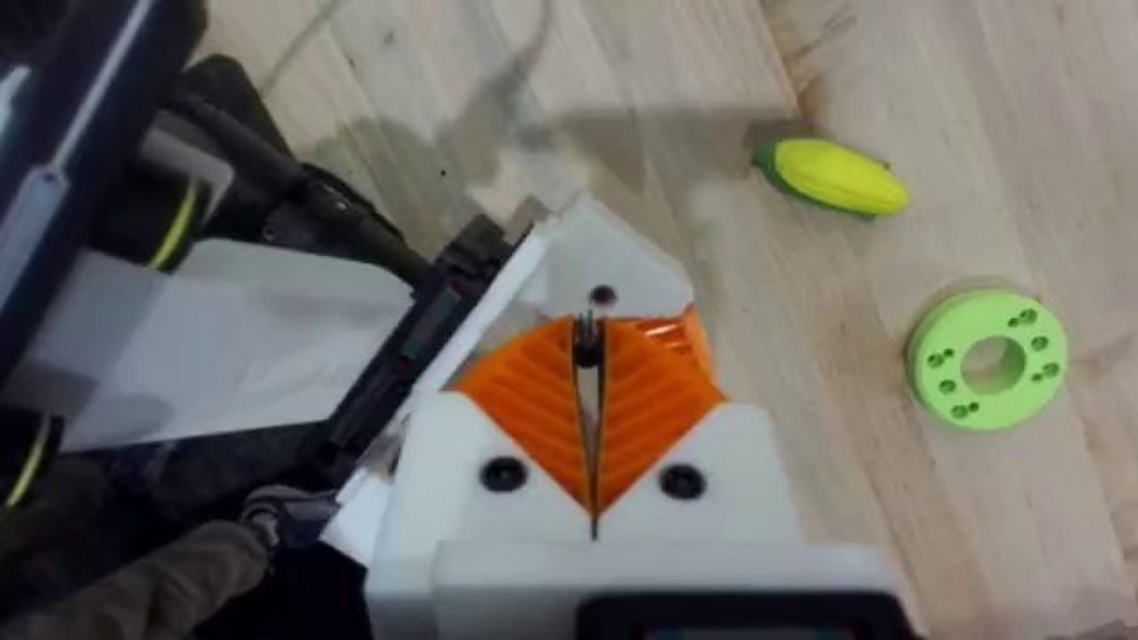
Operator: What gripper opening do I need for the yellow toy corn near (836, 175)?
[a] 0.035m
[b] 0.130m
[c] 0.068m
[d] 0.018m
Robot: a
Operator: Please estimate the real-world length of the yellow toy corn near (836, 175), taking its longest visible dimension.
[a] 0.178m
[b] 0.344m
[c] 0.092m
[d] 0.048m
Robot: c
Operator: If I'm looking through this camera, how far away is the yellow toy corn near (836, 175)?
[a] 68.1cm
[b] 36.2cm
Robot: b
